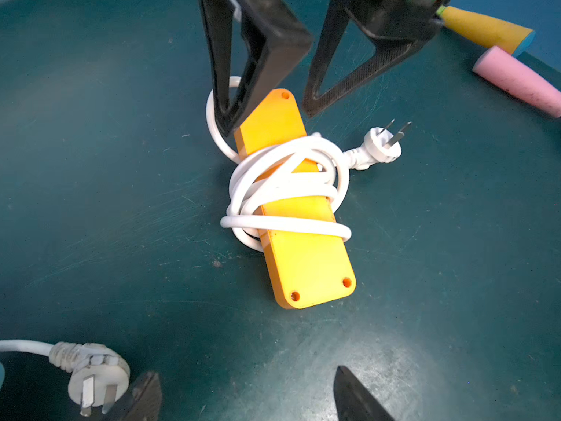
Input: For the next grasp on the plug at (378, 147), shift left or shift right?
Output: I'd say right.
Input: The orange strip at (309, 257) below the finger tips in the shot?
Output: No.
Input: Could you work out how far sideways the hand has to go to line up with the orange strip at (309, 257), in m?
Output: Roughly 0.042 meters to the right.
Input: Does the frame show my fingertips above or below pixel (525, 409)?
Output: The fingertips appear above pixel (525, 409) in the frame.
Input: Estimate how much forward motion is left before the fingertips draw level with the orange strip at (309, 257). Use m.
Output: The orange strip at (309, 257) is 0.073 meters ahead.
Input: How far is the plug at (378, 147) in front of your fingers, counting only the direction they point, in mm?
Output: Roughly 159 millimeters ahead of the tips.
